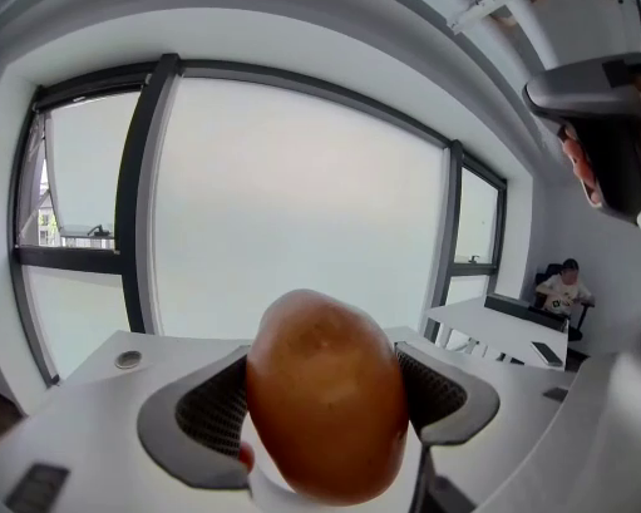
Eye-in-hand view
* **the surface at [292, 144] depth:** 75 cm.
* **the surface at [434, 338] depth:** 121 cm.
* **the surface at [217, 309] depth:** 76 cm.
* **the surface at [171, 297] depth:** 68 cm.
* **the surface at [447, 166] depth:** 104 cm.
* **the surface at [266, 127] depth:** 70 cm.
